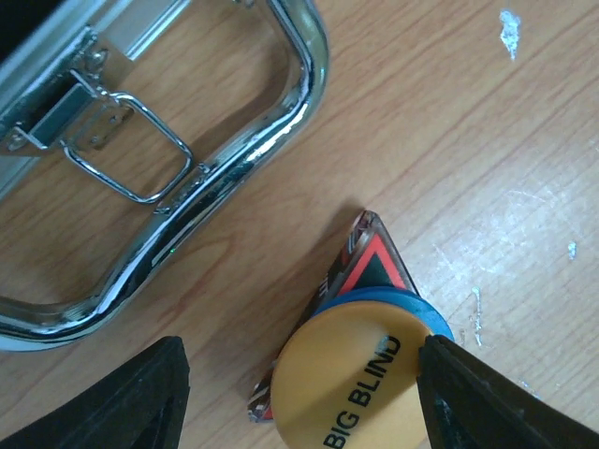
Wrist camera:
| distance between the point at <65, 158> and the blue disc at <401, 297> | 9.3 centimetres. |
| the point at <474, 213> distance from the point at <521, 301> | 3.5 centimetres. |
| the blue disc at <401, 297> camera range | 9.4 centimetres. |
| the point at <474, 213> depth from viewpoint | 11.2 centimetres. |
| depth to the point at <342, 146> | 10.3 centimetres. |
| the point at <94, 158> z distance from camera | 9.4 centimetres. |
| 3D dist the point at <94, 158> to the point at <342, 146> | 6.5 centimetres. |
| the point at <284, 118> camera range | 9.0 centimetres. |
